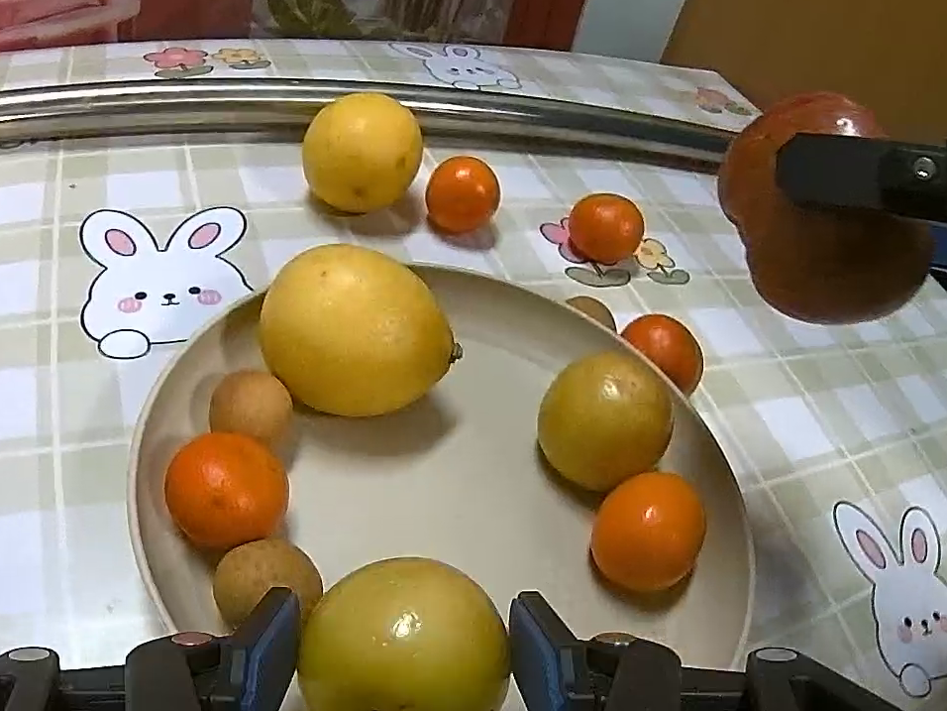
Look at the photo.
what is distance of the large lemon seen at (357,338) to the camera
Use millimeters. 218
what is distance of the beige plate to the camera
Use millimeters. 245
what is distance of the yellow-green round fruit seen at (401,648) to the camera
Use millimeters. 133
gripper aperture needed for the large lemon seen at (357,338) in millimeters? 53
